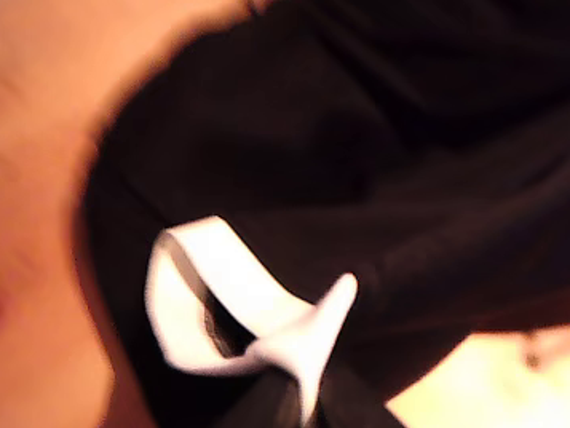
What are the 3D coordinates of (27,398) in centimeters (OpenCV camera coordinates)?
(-15.2, 10.9, 42.8)

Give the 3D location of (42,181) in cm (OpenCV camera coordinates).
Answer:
(-16.3, -2.2, 48.7)

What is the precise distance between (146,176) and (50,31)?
152 mm

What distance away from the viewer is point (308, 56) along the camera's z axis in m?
0.51

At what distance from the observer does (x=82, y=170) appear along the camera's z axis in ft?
1.60

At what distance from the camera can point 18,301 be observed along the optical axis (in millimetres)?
453

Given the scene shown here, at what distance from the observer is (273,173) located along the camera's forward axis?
0.47 m

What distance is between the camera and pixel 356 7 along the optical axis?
515 millimetres

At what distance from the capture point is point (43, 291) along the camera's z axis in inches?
17.91

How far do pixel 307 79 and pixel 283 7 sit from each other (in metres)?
0.07

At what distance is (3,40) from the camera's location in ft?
1.75

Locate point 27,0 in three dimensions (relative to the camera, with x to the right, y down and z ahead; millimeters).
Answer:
(-192, -160, 547)

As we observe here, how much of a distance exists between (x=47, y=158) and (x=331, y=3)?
22.7 centimetres

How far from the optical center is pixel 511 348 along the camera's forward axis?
0.43 m

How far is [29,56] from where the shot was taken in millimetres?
527

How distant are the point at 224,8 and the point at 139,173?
5.93 inches

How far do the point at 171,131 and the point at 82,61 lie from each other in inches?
3.85

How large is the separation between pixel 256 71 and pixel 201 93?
0.135ft
